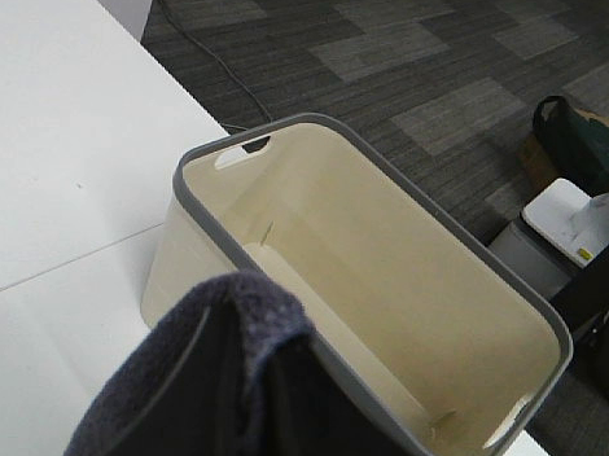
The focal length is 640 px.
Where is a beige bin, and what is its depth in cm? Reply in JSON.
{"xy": [441, 345], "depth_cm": 70.3}
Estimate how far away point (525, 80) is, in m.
3.431
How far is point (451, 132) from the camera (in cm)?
278.9
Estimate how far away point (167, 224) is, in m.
0.615
